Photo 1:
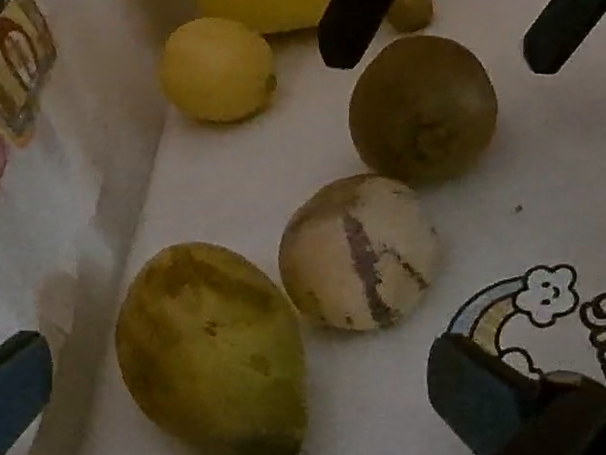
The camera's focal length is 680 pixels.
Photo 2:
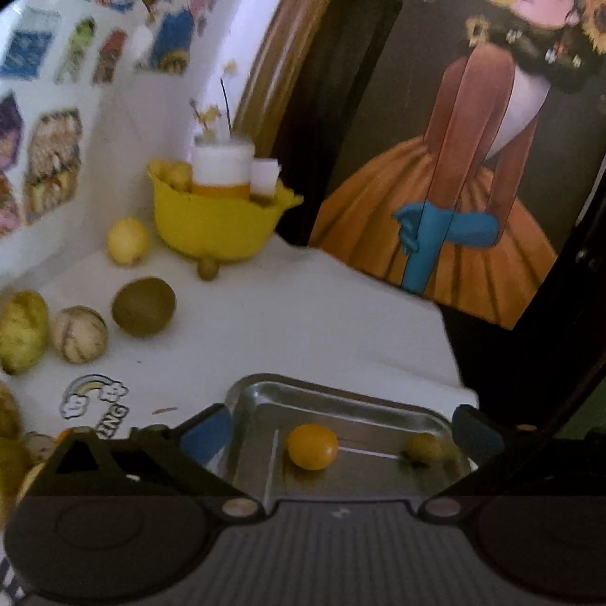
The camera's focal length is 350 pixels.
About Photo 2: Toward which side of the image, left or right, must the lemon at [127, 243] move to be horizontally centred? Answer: right
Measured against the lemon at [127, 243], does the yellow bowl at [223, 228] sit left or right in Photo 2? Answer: right
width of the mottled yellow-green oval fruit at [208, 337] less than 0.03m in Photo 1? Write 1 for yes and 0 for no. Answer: 0
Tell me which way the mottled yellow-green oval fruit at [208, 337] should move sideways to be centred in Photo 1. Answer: right
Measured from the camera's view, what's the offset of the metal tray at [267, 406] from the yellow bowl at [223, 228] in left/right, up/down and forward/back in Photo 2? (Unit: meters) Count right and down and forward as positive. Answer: (0.079, 0.179, -0.110)
